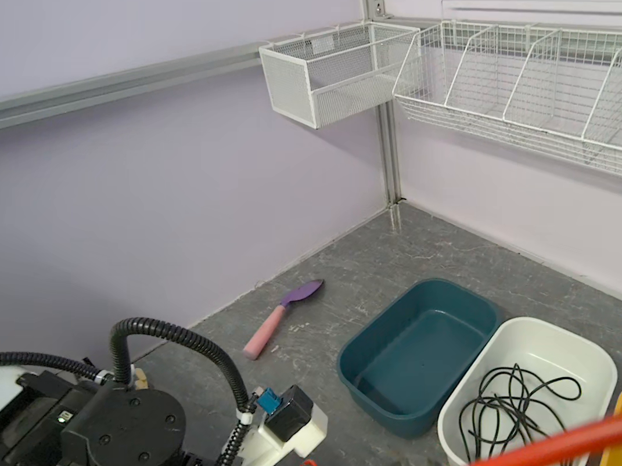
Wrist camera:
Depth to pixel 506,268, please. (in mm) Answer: 709 millimetres
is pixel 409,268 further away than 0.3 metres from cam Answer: Yes
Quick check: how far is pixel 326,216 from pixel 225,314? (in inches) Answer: 12 inches
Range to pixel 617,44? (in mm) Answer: 470 millimetres
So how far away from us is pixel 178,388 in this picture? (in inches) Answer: 27 inches
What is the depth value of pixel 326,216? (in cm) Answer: 96 centimetres
